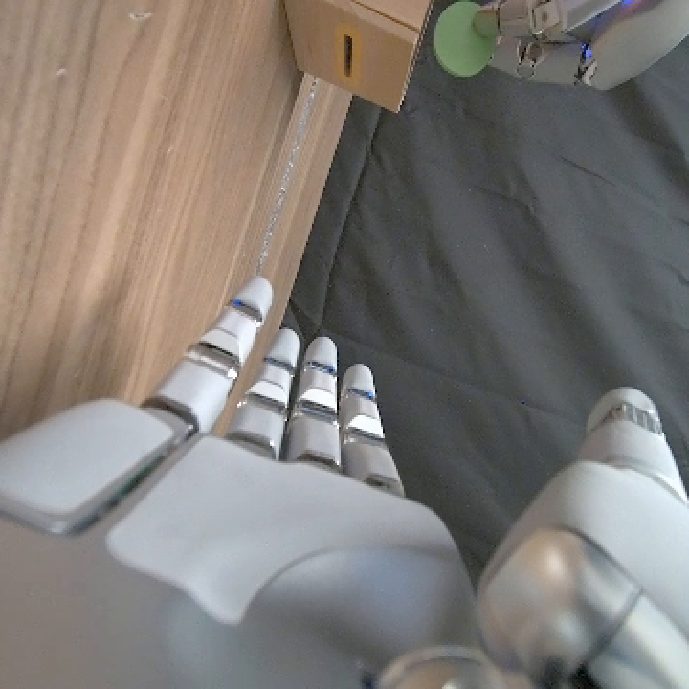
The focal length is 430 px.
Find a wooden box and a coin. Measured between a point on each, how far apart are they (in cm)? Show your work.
Wooden box: pixel (353, 44), depth ≈ 29.0 cm
Coin: pixel (462, 31), depth ≈ 30.0 cm
Gap across the image ≈ 7.8 cm
Depth gap = 30.0 − 29.0 = 1.0 cm
Straight-line distance = √(gap across the image² + depth gap²) = √(7.8² + 1.0²) = 7.9 cm
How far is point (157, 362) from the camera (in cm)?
26.3
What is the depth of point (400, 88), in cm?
31.6
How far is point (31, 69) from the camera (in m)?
0.115
